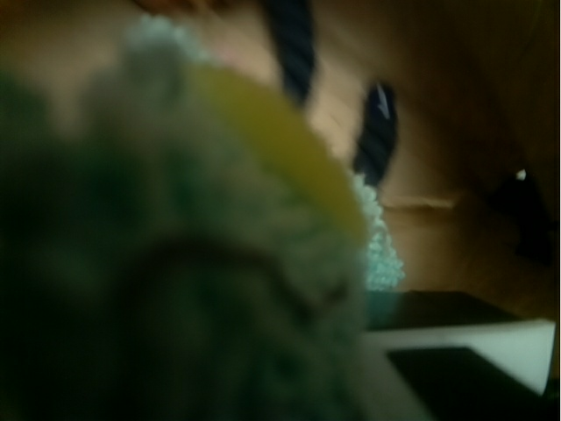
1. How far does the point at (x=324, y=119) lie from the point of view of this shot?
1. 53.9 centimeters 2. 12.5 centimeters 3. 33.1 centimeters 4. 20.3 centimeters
2
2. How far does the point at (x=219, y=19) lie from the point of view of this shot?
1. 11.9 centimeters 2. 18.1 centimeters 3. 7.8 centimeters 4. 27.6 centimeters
1
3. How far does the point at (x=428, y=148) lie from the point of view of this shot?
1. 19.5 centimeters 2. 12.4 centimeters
2
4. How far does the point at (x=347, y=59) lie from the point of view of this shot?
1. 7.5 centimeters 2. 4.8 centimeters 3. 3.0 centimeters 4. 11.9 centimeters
4
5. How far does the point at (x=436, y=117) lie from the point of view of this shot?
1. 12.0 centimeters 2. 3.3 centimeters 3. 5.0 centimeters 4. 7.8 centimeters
1
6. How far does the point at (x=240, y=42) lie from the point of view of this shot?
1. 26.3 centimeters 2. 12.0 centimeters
2
